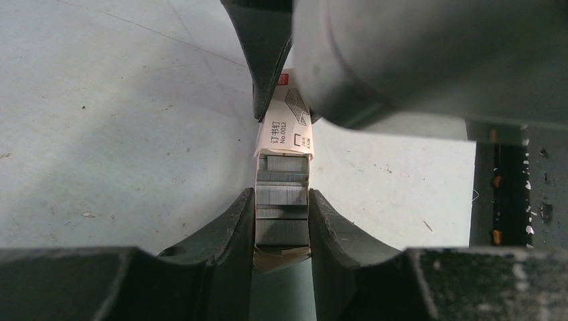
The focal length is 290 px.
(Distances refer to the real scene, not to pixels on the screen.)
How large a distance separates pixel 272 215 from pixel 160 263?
0.100 metres

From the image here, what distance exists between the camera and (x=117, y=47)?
19.1 centimetres

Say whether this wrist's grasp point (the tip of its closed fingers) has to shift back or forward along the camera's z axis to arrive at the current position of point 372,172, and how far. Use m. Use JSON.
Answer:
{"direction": "forward", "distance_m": 0.027}

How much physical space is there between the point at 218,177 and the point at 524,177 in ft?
0.665

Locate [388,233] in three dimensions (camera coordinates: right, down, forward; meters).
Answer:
(0.057, 0.039, 0.158)

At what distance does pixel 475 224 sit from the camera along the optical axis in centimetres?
18.8

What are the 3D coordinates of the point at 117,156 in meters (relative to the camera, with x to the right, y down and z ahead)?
(-0.090, -0.002, 0.153)

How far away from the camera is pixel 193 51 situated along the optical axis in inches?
7.90

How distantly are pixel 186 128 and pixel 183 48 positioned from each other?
68 millimetres

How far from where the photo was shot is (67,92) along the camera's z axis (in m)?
0.167

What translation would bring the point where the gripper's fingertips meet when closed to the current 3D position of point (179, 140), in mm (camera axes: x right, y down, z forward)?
(-59, -30, 15)

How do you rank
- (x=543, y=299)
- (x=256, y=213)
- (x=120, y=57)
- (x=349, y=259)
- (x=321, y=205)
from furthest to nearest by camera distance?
1. (x=120, y=57)
2. (x=256, y=213)
3. (x=321, y=205)
4. (x=349, y=259)
5. (x=543, y=299)

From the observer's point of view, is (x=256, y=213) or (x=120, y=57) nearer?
(x=256, y=213)

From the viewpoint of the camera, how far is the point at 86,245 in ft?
0.425

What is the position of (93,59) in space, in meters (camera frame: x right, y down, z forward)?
(-0.123, -0.066, 0.182)

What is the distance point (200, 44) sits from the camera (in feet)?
0.671

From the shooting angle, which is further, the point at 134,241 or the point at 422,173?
the point at 422,173

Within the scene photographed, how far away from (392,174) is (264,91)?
3.79 inches

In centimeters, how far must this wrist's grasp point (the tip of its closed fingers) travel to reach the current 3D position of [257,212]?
1.8

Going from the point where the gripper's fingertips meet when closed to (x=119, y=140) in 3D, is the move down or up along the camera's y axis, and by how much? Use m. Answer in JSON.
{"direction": "up", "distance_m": 0.029}

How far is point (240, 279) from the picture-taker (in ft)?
0.274

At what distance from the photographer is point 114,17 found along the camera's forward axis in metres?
0.204

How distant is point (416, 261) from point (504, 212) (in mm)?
208

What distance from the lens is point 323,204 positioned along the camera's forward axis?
0.382 feet

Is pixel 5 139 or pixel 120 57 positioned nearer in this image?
pixel 5 139

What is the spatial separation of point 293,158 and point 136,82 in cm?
11.2

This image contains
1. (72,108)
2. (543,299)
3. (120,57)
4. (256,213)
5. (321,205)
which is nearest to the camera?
(543,299)
